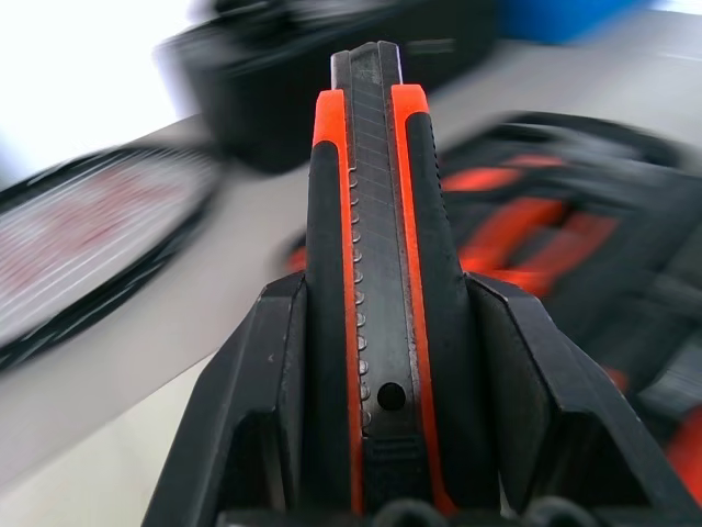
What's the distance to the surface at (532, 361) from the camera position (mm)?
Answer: Around 60 mm
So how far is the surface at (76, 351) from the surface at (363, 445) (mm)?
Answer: Around 272 mm
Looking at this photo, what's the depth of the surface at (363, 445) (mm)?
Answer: Around 68 mm
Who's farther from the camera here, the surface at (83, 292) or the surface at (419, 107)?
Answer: The surface at (83, 292)
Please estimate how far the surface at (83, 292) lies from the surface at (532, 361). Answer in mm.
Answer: Around 335 mm
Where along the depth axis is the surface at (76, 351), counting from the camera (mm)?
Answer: Around 273 mm
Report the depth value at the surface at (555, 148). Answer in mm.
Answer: Around 290 mm
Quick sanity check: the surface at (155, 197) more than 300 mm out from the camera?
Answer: Yes
